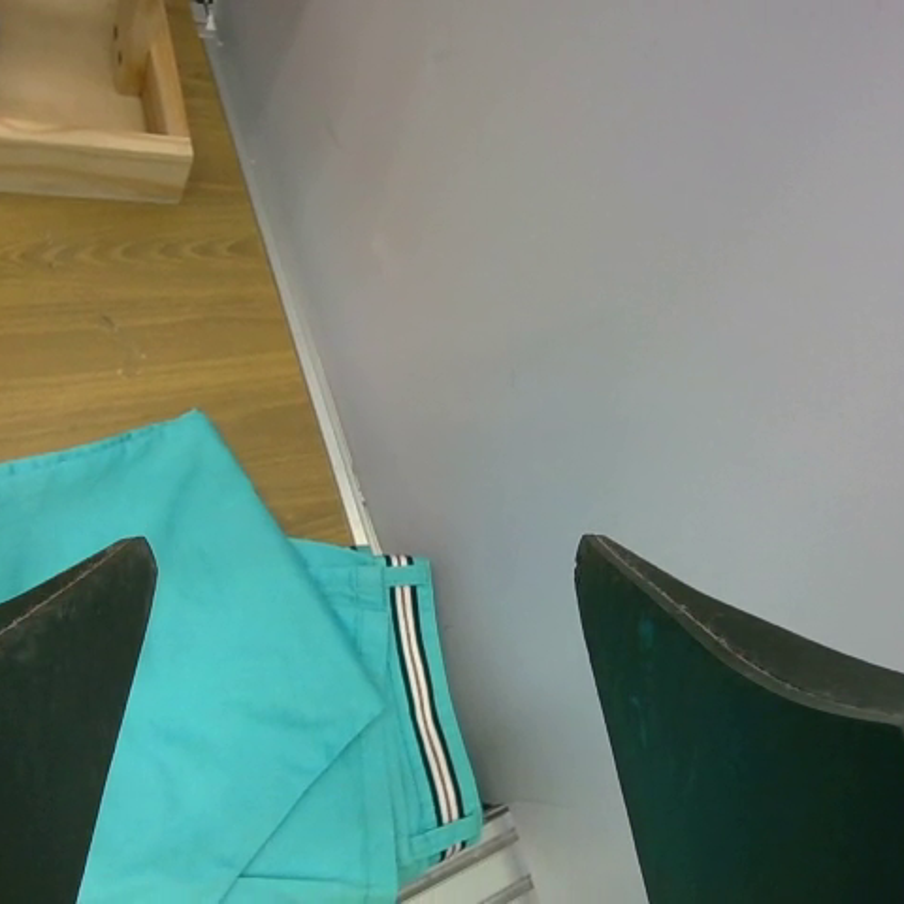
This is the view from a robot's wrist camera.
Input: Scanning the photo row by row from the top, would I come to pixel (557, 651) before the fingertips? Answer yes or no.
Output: No
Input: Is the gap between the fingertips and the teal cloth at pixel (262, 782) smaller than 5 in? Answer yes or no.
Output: No
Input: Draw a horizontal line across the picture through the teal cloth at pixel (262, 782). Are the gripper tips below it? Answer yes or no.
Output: No
